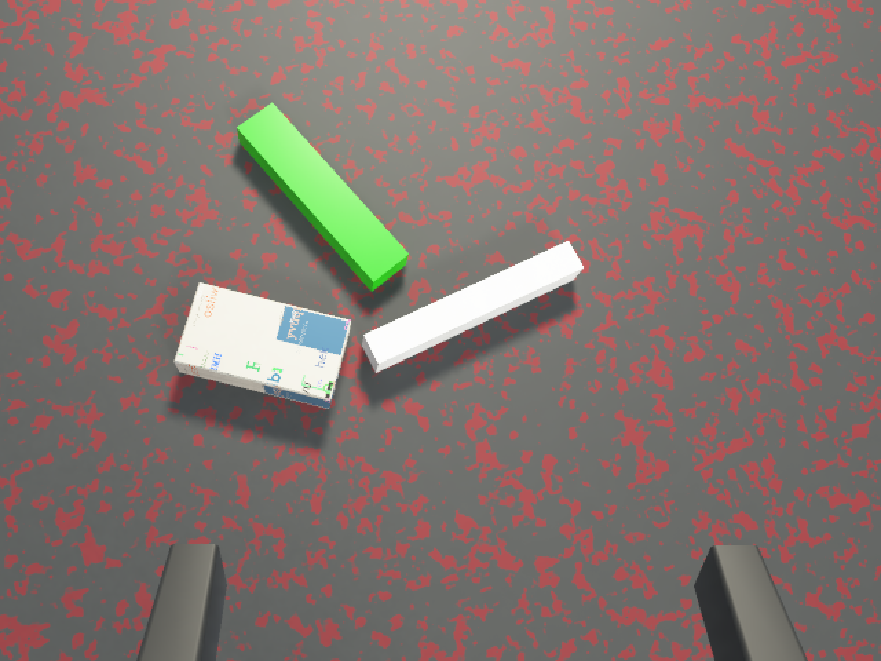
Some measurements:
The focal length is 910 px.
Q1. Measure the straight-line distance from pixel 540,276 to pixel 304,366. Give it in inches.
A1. 5.4

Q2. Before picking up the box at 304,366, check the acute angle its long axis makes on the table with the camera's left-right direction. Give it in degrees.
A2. 12

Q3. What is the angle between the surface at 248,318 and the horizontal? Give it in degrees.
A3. 0

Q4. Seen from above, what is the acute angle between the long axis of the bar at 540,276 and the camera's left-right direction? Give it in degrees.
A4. 28

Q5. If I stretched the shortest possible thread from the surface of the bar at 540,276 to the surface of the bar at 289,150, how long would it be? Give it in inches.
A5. 1.0

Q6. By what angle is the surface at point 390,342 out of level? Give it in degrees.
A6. 0

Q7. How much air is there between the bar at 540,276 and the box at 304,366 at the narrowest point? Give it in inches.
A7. 0.3

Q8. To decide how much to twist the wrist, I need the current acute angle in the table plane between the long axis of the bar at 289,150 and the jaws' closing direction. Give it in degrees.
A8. 49

